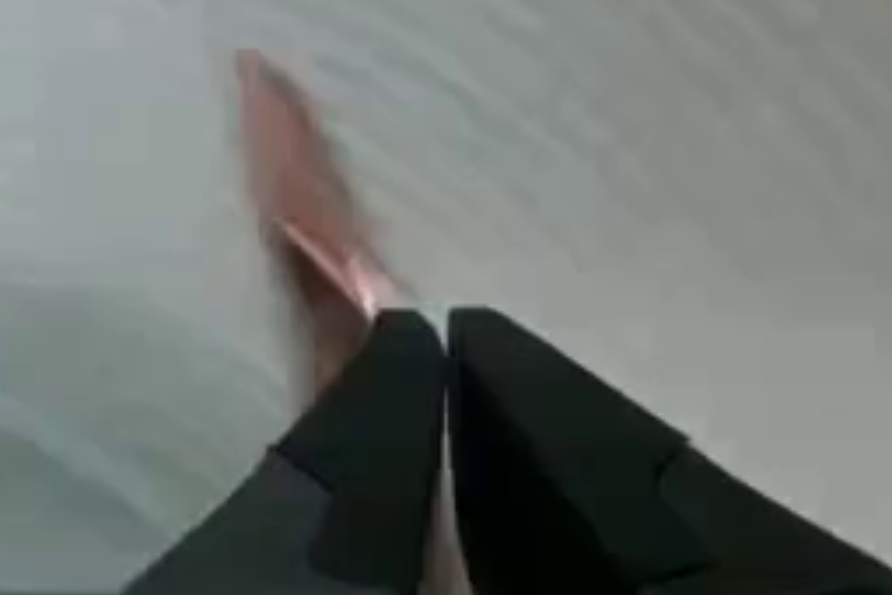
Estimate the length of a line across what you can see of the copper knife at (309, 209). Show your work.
True size ≈ 1.5 cm
Edges: (259, 228), (352, 195)
Size in pixels = √((352 − 259)² + (228 − 195)²) = 99 px
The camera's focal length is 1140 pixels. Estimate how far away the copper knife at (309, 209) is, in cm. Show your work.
Depth = focal length × true size ÷ size in pixels = 1140 × 1.5 ÷ 99 = 17.3 cm
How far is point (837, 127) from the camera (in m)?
0.14
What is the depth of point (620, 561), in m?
0.06
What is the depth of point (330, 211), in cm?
16.7
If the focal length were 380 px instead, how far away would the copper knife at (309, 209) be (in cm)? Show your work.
Depth = focal length × true size ÷ size in pixels = 380 × 1.5 ÷ 99 = 5.8 cm
